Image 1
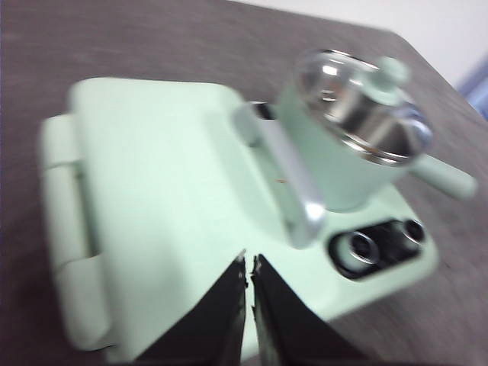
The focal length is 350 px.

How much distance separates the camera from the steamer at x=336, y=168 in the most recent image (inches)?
12.6
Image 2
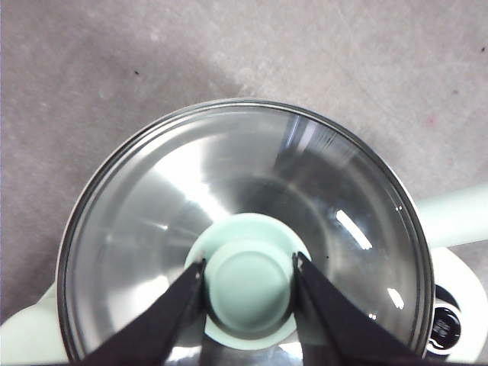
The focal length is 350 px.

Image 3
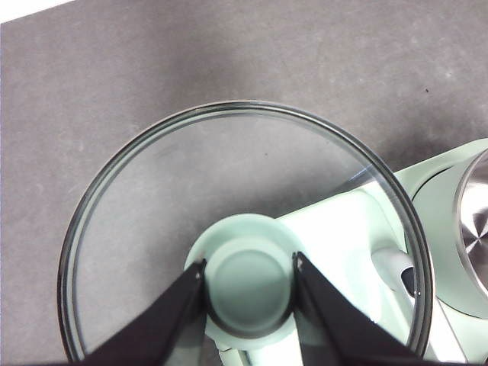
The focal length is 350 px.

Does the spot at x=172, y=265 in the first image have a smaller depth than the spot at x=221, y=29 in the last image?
yes
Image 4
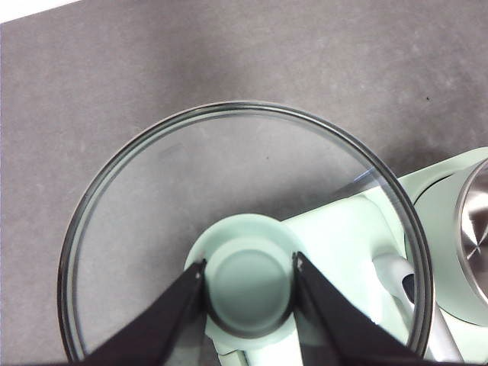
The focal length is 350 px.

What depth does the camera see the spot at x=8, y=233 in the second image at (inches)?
11.8
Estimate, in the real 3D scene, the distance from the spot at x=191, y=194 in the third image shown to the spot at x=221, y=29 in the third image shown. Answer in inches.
8.9
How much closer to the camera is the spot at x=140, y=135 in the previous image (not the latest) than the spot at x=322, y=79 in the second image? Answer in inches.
6.8
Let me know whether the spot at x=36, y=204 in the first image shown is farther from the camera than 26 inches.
no
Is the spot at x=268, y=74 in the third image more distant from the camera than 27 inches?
no
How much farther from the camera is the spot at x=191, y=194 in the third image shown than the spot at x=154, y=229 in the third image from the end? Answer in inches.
9.8
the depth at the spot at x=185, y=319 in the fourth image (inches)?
3.5
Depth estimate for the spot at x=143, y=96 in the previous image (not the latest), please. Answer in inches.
17.1
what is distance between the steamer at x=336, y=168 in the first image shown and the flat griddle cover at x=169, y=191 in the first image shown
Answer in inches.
6.1
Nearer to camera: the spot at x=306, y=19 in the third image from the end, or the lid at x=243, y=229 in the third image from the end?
lid at x=243, y=229 in the third image from the end
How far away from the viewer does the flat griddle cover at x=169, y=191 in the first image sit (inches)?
10.4
